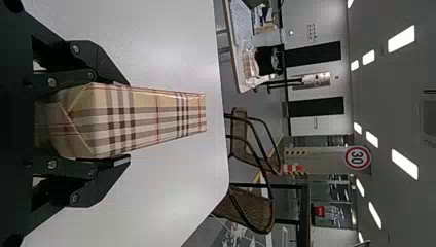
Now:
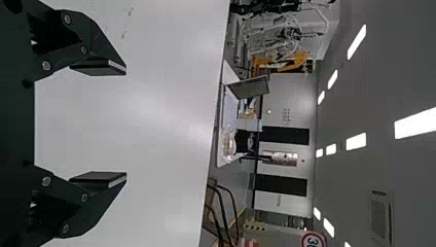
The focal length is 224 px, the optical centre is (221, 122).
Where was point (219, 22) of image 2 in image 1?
out of view
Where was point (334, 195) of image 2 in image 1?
[376, 105]
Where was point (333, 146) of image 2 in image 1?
[371, 53]
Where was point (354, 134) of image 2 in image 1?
[398, 31]
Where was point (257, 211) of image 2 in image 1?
[295, 137]
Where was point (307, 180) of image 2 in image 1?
[344, 97]
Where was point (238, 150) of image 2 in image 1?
[261, 73]
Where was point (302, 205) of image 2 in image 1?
[341, 123]
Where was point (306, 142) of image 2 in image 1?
[339, 57]
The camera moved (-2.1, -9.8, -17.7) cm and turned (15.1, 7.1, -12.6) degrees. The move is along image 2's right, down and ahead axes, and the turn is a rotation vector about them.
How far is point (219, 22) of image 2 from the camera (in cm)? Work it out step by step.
In image 1: out of view, so can't triangulate
Depth ≈ 73.8 cm
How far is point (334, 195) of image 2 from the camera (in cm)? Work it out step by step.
In image 1: (376, 105)
Lens distortion: small
With the camera's turn undone = (376, 105) rotated by (-15.1, -7.1, 12.6) degrees = (336, 193)
Shift in x = 336 - 334 = 2 px, too small to triangulate
Depth ≈ 621.9 cm
